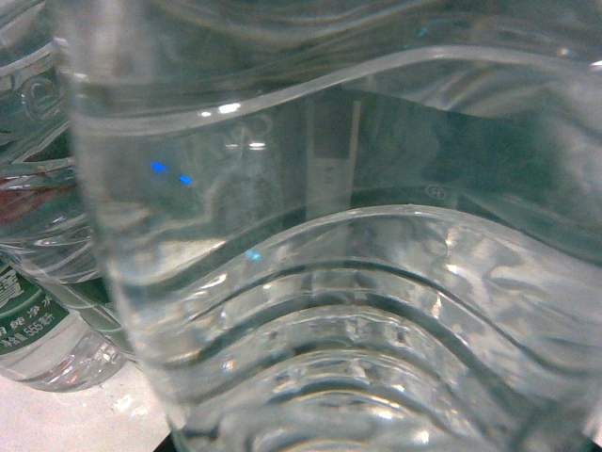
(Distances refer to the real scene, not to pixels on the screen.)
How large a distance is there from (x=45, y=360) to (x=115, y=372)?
0.046 m

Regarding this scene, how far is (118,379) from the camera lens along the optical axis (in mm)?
206

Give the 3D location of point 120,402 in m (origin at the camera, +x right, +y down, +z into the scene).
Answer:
(-0.101, 0.090, 0.200)

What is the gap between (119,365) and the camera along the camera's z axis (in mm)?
207

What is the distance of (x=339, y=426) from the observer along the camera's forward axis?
11.7 cm

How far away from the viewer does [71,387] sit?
0.629 ft

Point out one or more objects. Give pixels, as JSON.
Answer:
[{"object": "clear ribbed water bottle", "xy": [357, 283]}]

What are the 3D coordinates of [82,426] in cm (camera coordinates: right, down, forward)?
(-11.7, 9.9, 19.3)

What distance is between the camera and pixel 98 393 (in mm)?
202

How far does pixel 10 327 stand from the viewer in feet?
0.457

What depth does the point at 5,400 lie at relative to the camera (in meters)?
0.208

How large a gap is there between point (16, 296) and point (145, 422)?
3.95 inches

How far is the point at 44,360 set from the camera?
16.4 centimetres
